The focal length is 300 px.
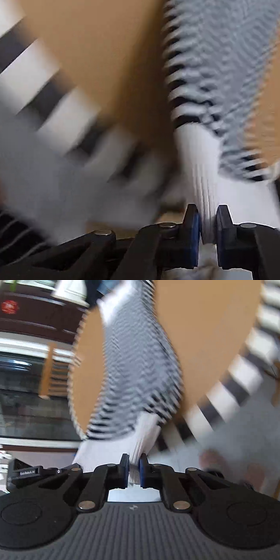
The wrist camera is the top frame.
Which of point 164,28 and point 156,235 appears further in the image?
point 164,28

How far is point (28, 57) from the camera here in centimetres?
16.5

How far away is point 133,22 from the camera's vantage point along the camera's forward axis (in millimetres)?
209

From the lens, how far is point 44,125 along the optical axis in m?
0.184

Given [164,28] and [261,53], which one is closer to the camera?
[164,28]

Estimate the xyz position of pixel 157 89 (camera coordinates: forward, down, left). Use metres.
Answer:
(0.237, -0.041, -0.014)

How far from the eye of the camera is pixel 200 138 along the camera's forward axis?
15.6 cm

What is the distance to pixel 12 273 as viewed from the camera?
7.0 centimetres

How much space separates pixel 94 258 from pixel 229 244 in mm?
46

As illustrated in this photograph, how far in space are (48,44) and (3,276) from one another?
0.140 meters

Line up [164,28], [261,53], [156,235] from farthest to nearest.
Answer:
[261,53], [164,28], [156,235]

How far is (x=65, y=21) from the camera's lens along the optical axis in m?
0.175

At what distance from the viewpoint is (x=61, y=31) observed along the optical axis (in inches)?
6.88

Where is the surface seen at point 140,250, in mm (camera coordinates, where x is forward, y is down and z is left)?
(85, 33, 1)

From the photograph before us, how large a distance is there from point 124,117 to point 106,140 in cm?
2.2

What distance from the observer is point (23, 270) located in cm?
7.2

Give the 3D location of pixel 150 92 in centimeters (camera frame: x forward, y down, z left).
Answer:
(23.3, -3.7, -0.7)

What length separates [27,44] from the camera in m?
0.163

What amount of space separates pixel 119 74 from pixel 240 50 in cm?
14.8

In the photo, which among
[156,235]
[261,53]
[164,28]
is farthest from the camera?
[261,53]

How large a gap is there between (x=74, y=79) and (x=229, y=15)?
0.549ft

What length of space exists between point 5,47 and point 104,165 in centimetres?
10.8
